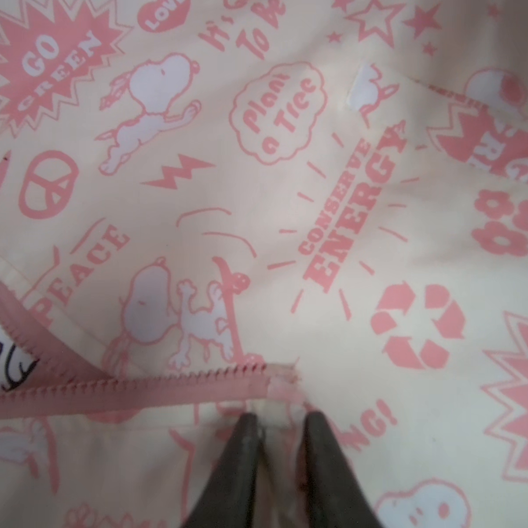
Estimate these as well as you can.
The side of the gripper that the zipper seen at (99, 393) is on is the left.
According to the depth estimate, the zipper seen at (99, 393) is 10.5 centimeters from the camera.
